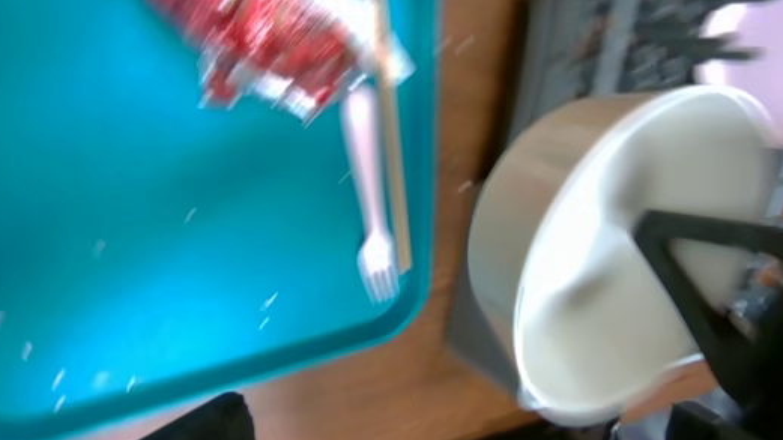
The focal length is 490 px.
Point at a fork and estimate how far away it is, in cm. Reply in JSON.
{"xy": [359, 107], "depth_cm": 32.6}
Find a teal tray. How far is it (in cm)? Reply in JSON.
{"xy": [169, 220], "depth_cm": 28.5}
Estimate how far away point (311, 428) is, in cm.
40.1
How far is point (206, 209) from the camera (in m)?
0.30
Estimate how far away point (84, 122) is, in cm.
24.9
